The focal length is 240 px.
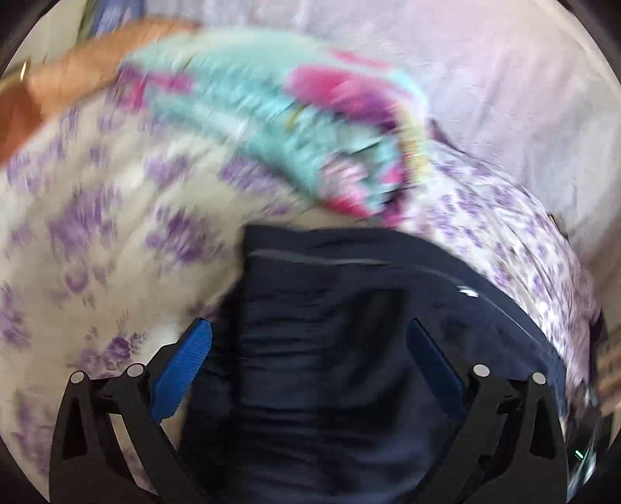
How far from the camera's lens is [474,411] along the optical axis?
1.71 inches

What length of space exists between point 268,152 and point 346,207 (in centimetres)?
8.5

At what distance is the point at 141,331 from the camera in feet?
0.353

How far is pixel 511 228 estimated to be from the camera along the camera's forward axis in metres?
0.396

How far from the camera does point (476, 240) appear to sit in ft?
1.187

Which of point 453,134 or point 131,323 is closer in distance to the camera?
point 131,323

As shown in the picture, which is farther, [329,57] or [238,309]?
[329,57]

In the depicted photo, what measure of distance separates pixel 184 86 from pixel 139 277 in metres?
0.199

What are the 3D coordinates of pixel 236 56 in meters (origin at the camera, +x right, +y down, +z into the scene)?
(-0.070, -0.192, 0.165)

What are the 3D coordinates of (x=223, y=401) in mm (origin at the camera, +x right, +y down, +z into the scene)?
(-46, 79, 106)

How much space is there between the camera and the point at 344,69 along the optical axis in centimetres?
20.0

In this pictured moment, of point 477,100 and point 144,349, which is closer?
point 144,349

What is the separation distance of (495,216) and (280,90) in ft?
1.632

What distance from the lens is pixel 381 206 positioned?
20.2 cm

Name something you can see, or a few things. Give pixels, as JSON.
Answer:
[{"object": "purple-flowered sheet", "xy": [97, 233]}]

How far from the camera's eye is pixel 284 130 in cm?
18.5

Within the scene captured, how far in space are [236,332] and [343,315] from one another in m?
0.071

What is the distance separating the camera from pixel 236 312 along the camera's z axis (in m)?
0.136
